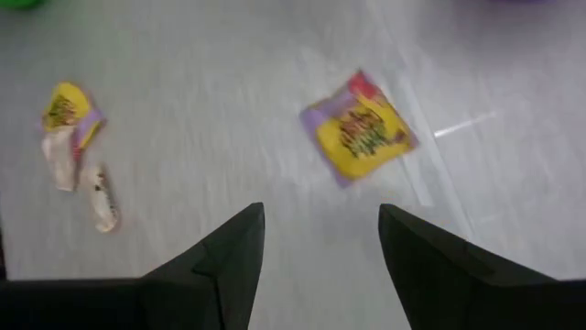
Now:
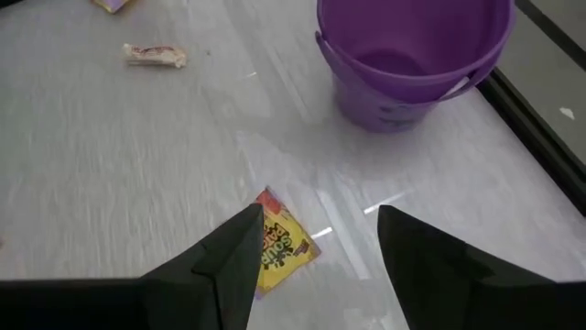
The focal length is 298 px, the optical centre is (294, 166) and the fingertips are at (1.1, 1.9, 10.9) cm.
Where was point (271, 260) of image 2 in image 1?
[361, 148]
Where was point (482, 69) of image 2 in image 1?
out of view
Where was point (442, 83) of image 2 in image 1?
out of view
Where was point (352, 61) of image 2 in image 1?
out of view
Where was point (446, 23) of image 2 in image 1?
out of view
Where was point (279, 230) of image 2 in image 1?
[372, 117]
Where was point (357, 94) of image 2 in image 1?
out of view
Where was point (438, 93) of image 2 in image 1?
out of view
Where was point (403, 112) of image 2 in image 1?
out of view
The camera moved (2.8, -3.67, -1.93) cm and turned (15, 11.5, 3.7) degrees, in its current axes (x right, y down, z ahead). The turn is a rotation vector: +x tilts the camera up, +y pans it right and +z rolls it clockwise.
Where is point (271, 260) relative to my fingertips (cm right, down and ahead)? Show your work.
Same point in image 1: (361, 148)
Lens distortion: small
With the camera's turn undone = (361, 148) rotated by (-15, -11.5, -3.7) degrees = (302, 224)
Parallax in y = 224 - 260 = -36 px
Pixels from centre = 224 - 166 = 58 px
Depth = (focal length * move down - pixels from centre * move ahead) / parallax = (298 * (-3.67) - 58 * (-1.93)) / (-36) = (-1093.66 - (-111.94)) / (-36) = -981.72 / (-36) = 27.3 cm
Right of the camera = (x - centre x) * depth / focal length = (271 - 294) * 27.3 / 298 = -2.1 cm
Down from the camera = (y - centre y) * depth / focal length = (260 - 166) * 27.3 / 298 = 8.6 cm
From the fingertips = (right, down, depth) - fingertips = (-2.1, 8.6, 27.3) - (1.1, 1.9, 10.9) = (-3.2, 6.7, 16.4) cm
If I closed now, would that point be between the fingertips? no
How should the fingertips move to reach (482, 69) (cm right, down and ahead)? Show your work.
Same point in image 1: out of view, so can't triangulate
Depth by eye ~ 21.6 cm
Right of the camera ~ 13.9 cm
Down from the camera ~ -7.2 cm
From the fingertips = (right, down, depth) - fingertips = (13.9, -7.2, 21.6) - (1.1, 1.9, 10.9) = (12.8, -9.1, 10.7) cm
If I closed now, would that point be between the fingertips? no
